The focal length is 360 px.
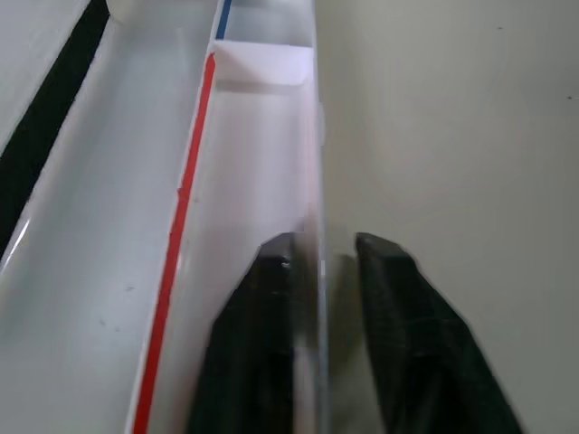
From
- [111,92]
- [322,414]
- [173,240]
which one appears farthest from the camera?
[111,92]

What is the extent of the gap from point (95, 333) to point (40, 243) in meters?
0.031

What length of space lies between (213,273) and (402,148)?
0.078 metres

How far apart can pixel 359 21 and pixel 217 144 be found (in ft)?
0.323

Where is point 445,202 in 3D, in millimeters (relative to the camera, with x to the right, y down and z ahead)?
(51, -5, 116)

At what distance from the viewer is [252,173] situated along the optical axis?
11.5 cm

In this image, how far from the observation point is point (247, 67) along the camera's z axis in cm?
12.9

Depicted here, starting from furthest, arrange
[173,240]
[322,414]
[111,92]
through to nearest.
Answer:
[111,92] → [173,240] → [322,414]

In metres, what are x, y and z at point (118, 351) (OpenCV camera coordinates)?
(-0.040, 0.031, 0.083)

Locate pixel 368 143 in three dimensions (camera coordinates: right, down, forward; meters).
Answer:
(0.028, -0.026, 0.127)

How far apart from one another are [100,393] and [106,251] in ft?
0.117

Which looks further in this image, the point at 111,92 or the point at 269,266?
the point at 111,92

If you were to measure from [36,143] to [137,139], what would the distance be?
2.7 centimetres

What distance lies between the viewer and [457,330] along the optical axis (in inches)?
2.57

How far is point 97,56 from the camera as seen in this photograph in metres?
0.131

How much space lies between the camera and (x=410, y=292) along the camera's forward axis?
7.2cm

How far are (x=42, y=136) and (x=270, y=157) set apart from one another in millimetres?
68

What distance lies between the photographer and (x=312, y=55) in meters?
0.126

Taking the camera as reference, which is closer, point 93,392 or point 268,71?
point 93,392

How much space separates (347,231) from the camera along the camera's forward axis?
10.7cm

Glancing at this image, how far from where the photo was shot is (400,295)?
0.234 ft

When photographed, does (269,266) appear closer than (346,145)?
Yes

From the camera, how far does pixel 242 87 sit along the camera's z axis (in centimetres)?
13.2
